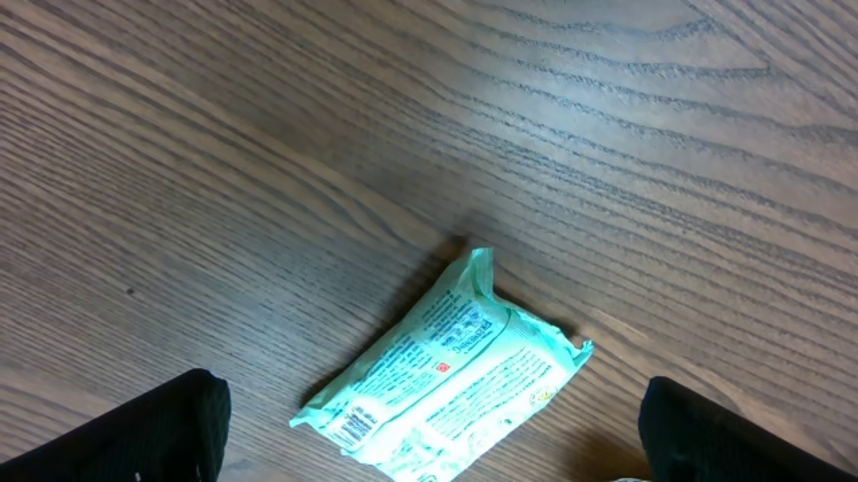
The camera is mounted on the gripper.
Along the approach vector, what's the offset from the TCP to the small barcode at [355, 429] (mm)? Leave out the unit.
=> 71
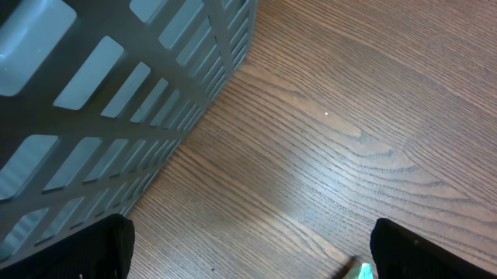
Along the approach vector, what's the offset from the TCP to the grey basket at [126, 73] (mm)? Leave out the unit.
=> 39
